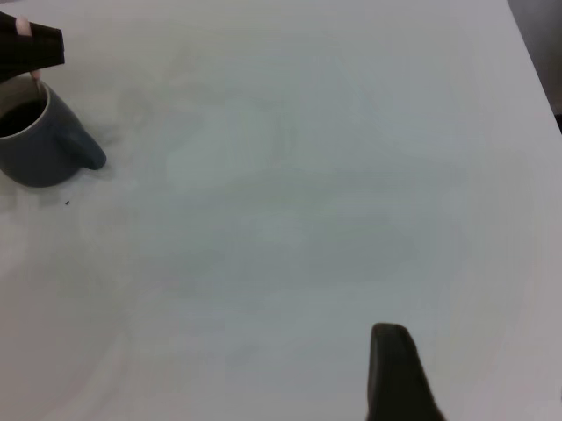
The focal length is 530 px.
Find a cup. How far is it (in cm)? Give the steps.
Pixel: (46, 145)
Edges: (53, 91), (53, 184)
Size in pixels = 184 - 91 = 93 px
Actual size ≈ 10.0 cm
Distance from the camera = focal length · actual size / size in pixels = 530 · 10.0 / 93 = 57.0 cm
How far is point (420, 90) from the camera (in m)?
0.604
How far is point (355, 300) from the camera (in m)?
0.489
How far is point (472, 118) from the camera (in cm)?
58.0
